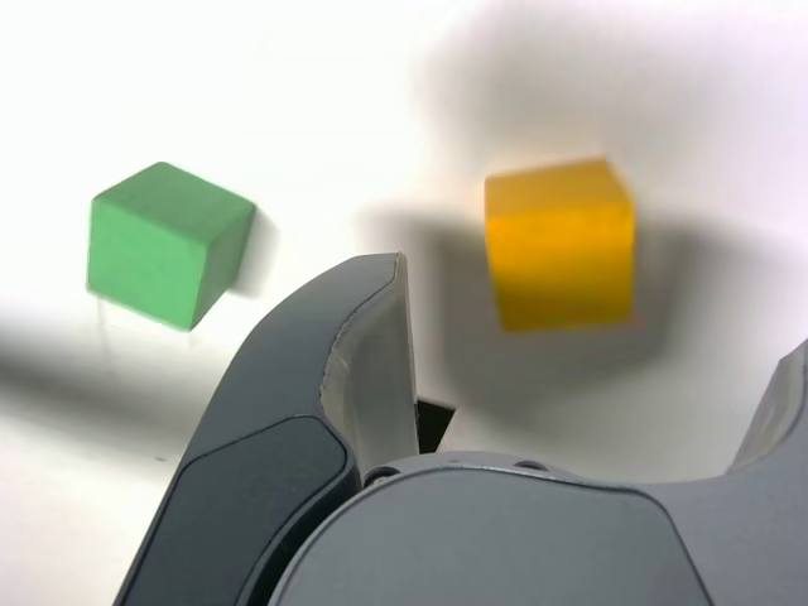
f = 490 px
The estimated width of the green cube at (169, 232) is 59 mm.
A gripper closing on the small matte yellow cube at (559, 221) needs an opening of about 40 mm.
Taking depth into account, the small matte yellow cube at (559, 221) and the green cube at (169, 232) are 120 mm apart.
